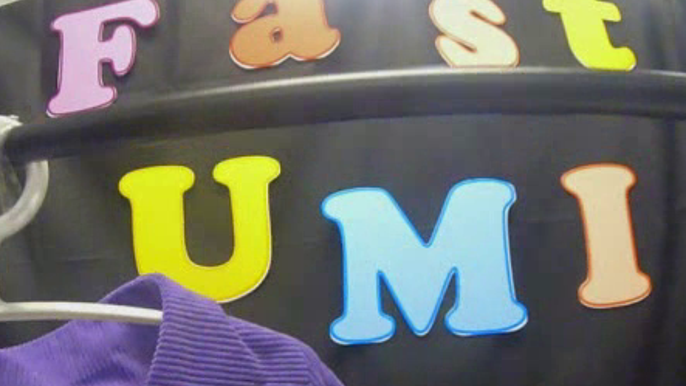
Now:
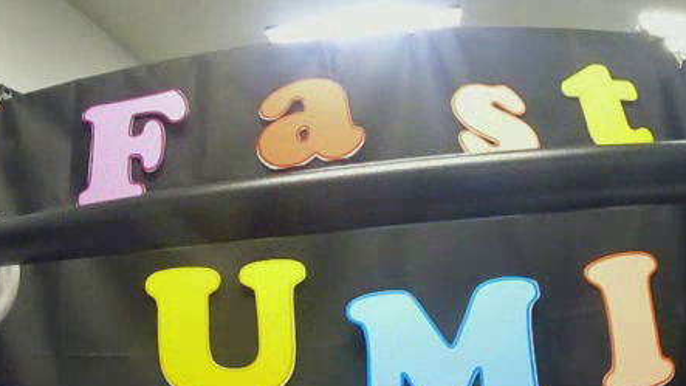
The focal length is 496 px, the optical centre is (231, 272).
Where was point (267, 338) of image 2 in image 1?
[242, 236]
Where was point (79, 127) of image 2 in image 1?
[48, 37]
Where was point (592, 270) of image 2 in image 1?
[569, 178]
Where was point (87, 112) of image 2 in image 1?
[55, 21]
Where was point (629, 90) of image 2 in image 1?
[612, 11]
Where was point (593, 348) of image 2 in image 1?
[570, 256]
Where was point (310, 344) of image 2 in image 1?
[286, 242]
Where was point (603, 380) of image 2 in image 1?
[579, 290]
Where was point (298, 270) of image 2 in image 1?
[272, 166]
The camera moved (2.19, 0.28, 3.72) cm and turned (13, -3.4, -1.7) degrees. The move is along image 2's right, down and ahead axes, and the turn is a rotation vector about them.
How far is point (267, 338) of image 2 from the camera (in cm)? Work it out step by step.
Same point in image 1: (242, 236)
Lens distortion: too large to triangulate
Depth by eye ≈ 94.3 cm
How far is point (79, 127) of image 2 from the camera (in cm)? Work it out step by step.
Same point in image 1: (48, 37)
Lens distortion: too large to triangulate
Depth by eye ≈ 129.4 cm
